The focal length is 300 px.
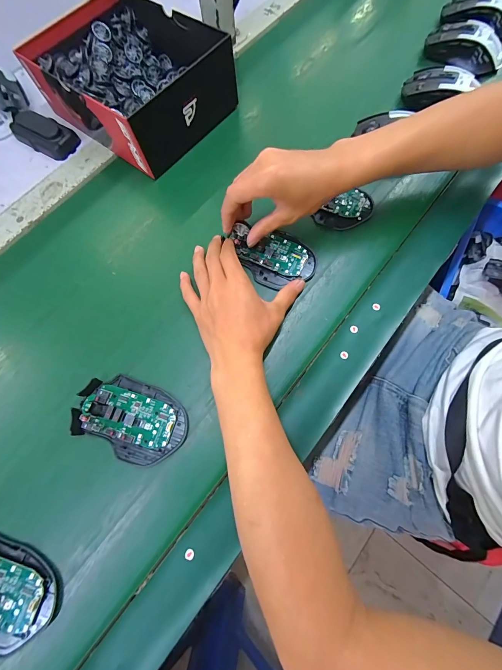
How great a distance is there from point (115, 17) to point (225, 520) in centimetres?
69.7

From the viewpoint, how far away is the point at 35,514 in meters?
0.306

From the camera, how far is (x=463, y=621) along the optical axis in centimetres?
85.6

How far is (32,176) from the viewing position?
1.414 feet

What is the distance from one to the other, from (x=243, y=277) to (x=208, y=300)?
1.72 inches

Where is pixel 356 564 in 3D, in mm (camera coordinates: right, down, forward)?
(298, 644, 916)

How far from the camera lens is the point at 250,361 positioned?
0.286 meters

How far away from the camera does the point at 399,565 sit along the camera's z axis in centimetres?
91.6

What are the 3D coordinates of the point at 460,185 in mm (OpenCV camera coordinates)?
(269, -194, 379)

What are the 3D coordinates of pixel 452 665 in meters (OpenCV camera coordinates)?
(0.118, 0.193, 0.194)

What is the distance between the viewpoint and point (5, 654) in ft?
0.906

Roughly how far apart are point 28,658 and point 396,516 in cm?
43.7

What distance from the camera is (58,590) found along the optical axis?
28.8 centimetres

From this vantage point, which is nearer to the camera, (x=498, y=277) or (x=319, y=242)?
(x=319, y=242)

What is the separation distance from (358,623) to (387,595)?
87.4cm

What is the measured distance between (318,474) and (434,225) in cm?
38.7

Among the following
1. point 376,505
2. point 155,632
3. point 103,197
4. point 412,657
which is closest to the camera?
point 412,657

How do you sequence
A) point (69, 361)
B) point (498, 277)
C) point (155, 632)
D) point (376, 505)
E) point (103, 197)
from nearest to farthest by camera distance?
point (155, 632)
point (69, 361)
point (103, 197)
point (376, 505)
point (498, 277)

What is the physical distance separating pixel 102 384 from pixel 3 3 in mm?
929

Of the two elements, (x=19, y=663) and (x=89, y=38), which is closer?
(x=19, y=663)

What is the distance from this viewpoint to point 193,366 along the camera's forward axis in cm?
34.0

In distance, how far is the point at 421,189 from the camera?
1.266 feet
